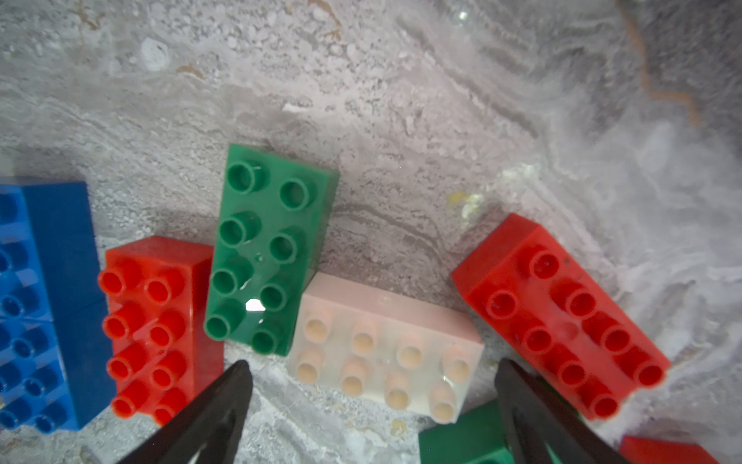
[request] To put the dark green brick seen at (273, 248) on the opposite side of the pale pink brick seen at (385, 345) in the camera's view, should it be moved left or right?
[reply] right
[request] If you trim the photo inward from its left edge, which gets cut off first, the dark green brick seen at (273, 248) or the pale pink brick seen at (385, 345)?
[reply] the dark green brick
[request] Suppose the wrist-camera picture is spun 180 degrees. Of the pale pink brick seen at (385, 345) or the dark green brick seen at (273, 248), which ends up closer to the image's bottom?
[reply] the dark green brick
